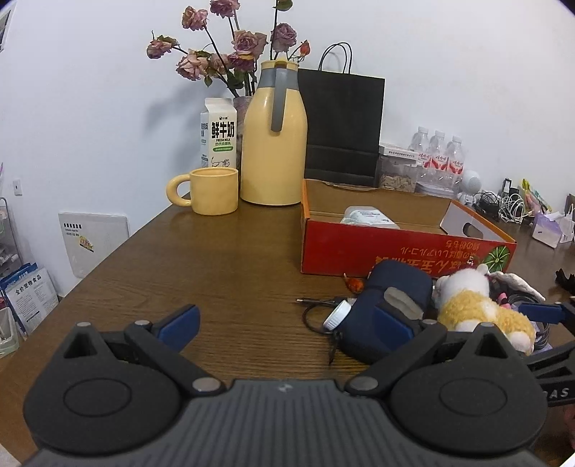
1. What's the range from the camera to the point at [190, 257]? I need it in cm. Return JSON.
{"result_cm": 34.1}
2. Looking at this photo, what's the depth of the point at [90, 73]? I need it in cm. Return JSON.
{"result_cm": 63.5}
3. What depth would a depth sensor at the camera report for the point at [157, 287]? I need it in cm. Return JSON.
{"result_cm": 27.6}
